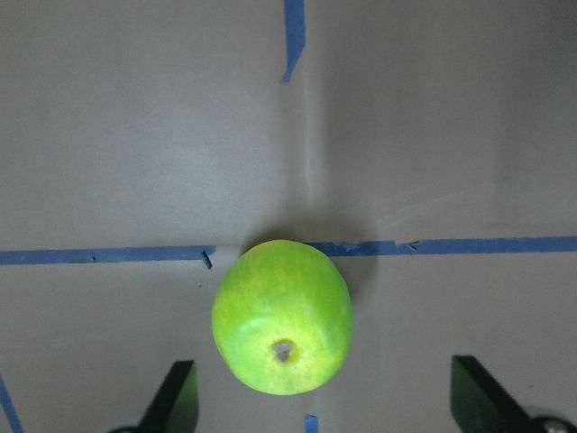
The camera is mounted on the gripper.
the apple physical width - 7.1 cm
